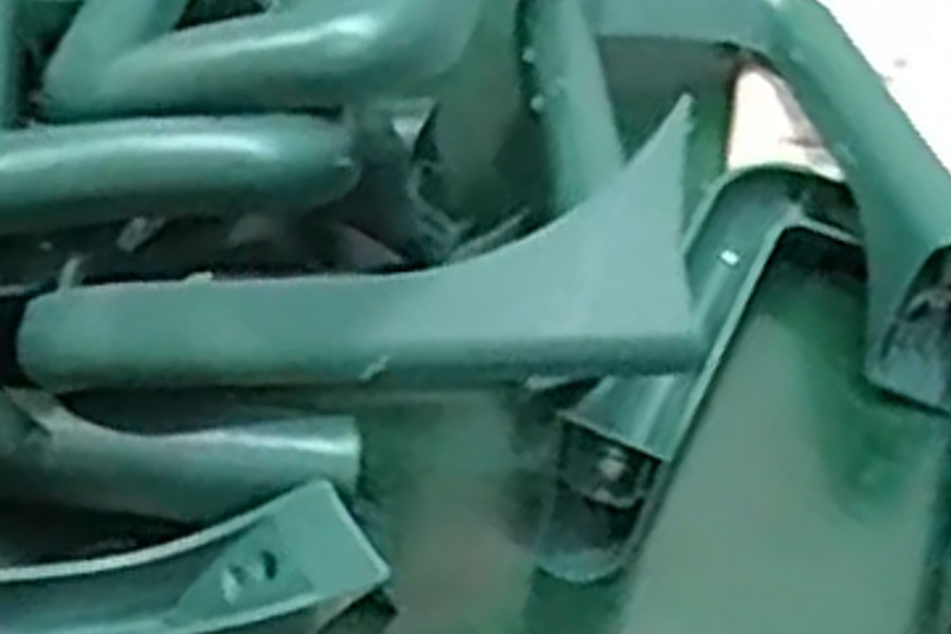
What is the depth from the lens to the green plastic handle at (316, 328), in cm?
38.1
